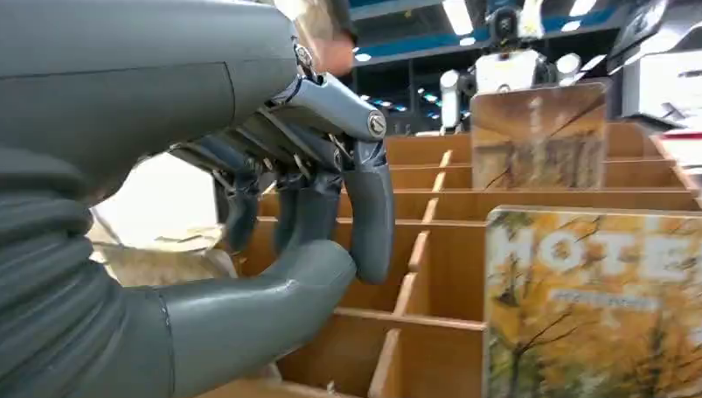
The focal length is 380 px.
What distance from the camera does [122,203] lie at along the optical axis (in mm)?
558

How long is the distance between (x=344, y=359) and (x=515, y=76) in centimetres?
202.2

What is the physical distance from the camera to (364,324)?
12.1cm

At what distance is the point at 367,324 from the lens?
0.397 feet

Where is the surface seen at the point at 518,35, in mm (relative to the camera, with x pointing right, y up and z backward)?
(826, 805, -1873)

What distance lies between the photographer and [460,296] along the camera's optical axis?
0.513 ft

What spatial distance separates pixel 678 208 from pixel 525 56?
198.6 cm

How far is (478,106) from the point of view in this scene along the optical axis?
0.558ft

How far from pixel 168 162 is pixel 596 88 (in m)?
0.622

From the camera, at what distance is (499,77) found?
1894 mm

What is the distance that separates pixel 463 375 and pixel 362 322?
1.34 inches

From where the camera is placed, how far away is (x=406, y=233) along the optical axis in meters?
0.159

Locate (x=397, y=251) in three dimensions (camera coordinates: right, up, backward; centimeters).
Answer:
(2.0, -2.2, -16.1)

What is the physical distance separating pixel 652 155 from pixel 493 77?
1926 mm

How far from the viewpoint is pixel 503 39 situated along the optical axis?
1.938 m

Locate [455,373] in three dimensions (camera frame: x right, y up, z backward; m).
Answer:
(0.032, -0.053, -0.114)

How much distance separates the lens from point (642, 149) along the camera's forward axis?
0.181 m
